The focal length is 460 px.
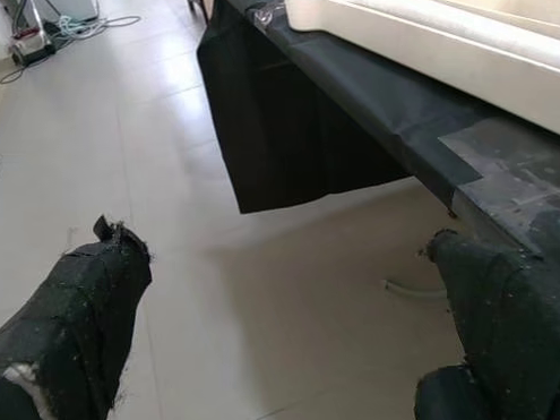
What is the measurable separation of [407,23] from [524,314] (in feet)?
1.018

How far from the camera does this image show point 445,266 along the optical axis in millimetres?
105

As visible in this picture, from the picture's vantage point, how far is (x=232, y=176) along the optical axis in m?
0.990

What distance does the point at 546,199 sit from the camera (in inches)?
9.11

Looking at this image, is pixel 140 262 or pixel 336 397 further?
pixel 336 397

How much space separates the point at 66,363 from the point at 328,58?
15.17 inches

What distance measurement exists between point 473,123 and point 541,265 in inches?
9.20

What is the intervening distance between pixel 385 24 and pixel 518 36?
0.113m

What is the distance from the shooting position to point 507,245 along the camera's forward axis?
223mm

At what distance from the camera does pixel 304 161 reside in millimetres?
929

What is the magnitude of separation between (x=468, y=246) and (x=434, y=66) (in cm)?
26.7

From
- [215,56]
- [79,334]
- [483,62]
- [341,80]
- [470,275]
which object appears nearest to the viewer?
[79,334]

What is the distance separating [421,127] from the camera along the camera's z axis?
30.1 cm

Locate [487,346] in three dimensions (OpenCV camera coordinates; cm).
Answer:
(3.8, 2.5, 8.7)

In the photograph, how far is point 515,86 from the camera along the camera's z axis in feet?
0.904

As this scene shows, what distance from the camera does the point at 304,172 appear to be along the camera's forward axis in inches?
37.50

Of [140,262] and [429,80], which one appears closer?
[140,262]

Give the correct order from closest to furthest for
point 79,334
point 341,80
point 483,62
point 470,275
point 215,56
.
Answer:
1. point 79,334
2. point 470,275
3. point 483,62
4. point 341,80
5. point 215,56

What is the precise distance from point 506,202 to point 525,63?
3.44 inches

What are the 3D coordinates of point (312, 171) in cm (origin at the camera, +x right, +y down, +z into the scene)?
(6.7, -7.9, 95.6)

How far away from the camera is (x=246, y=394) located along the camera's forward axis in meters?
0.899

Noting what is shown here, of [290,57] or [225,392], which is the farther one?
[225,392]

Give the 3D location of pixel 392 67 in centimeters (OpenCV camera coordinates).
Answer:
(9.0, -11.5, 37.2)
